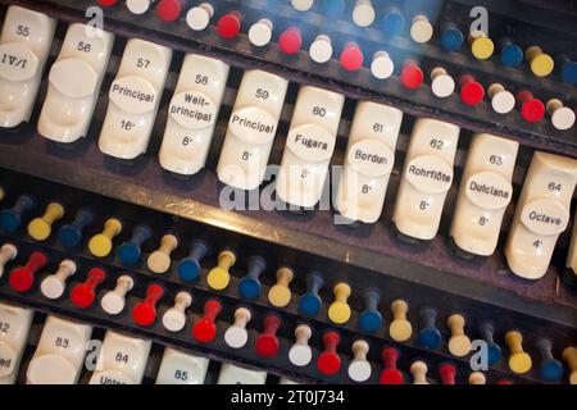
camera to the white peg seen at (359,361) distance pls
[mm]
323 millimetres
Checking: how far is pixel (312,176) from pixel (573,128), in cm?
8.4 centimetres
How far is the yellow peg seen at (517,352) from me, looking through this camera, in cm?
32.5 centimetres
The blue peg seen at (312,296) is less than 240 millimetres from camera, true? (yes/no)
no
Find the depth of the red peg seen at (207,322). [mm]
324 millimetres
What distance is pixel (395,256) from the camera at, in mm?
327 millimetres
